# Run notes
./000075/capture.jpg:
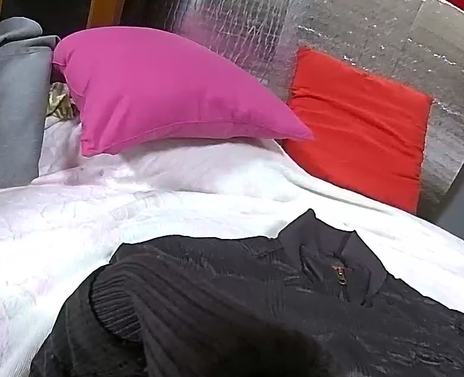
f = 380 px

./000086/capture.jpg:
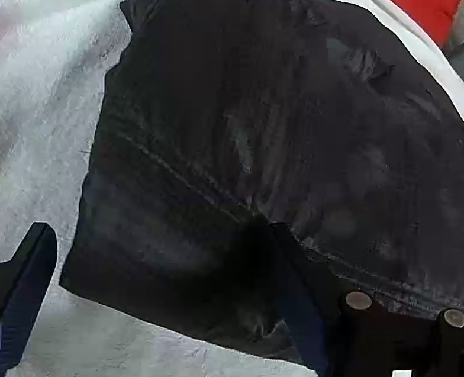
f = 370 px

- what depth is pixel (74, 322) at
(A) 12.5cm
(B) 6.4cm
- A
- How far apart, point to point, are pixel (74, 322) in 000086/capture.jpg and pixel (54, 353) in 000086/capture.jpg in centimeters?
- 1.6cm
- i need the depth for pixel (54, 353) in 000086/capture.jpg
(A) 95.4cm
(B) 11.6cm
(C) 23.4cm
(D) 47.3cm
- B
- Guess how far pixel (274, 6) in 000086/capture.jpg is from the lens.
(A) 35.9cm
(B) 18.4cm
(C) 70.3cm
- B
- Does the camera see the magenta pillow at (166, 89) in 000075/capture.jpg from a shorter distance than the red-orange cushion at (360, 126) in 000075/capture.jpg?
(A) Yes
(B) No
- A
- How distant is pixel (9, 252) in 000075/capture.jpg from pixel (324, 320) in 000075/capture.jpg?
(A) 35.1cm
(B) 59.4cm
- A
